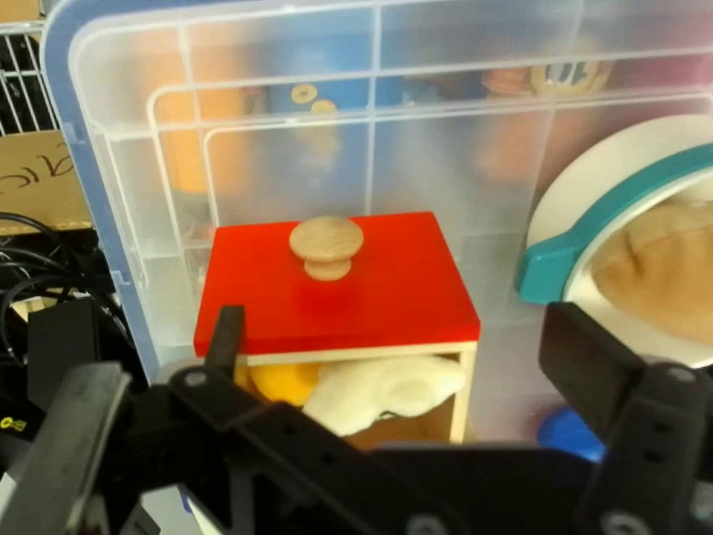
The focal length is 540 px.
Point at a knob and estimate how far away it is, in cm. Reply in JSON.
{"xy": [327, 238], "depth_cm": 23.6}
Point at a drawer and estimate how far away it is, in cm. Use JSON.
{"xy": [374, 305], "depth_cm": 22.8}
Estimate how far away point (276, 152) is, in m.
0.277
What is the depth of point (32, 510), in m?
0.077
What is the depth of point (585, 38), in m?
0.244
